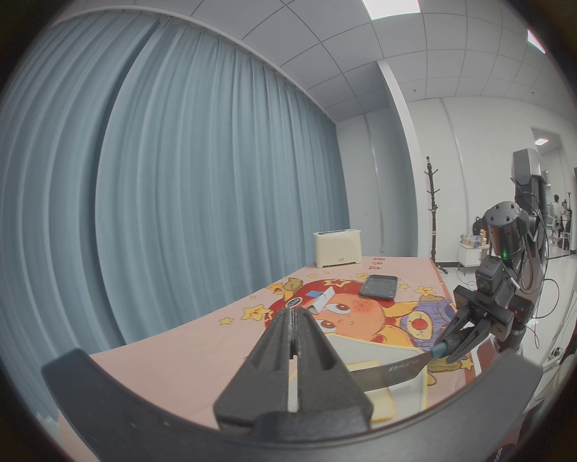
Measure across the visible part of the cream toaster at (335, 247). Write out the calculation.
Actual size ≈ 22.6 cm
Endpoints: (314, 250), (361, 245)
Apparent size = √((361 − 314)² + (250 − 245)²) = 47 px
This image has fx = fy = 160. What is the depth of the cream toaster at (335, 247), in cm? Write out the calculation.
Depth = focal length × actual size / apparent size = 160 × 22.6 / 47 = 76.9 cm
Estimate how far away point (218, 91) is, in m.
0.876
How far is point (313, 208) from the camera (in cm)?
185.1
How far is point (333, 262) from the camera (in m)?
0.716
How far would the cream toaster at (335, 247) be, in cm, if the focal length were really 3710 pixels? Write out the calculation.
Depth = focal length × actual size / apparent size = 3710 × 22.6 / 47 = 1784.0 cm
